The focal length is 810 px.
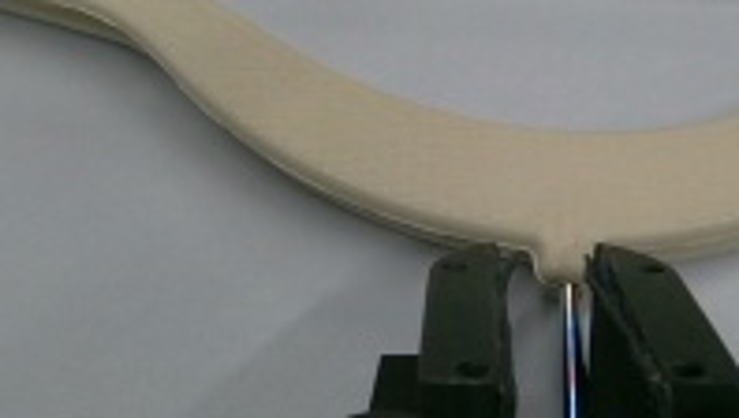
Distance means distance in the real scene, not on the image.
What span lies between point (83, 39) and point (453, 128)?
69 millimetres

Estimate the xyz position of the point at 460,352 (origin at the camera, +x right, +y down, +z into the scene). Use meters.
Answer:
(0.009, 0.013, 0.074)

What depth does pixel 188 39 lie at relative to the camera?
11.4cm

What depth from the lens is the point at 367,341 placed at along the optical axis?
112 millimetres

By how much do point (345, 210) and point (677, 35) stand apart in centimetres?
7.1

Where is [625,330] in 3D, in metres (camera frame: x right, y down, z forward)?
(0.026, 0.012, 0.078)

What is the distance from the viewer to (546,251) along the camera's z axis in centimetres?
9.8

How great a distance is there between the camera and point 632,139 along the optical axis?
0.345ft

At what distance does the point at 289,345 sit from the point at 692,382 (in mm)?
60

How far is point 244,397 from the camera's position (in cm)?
10.8

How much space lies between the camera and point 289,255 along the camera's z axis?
0.119 m

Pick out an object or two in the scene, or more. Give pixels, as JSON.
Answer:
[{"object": "cream hanger", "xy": [513, 166]}]

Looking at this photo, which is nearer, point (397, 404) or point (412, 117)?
point (397, 404)

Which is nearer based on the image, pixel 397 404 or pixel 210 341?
pixel 397 404

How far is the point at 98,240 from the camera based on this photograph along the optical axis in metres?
0.121

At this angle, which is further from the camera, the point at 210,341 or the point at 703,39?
the point at 703,39

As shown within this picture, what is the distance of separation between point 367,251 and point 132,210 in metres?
0.036

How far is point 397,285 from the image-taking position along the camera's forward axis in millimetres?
108
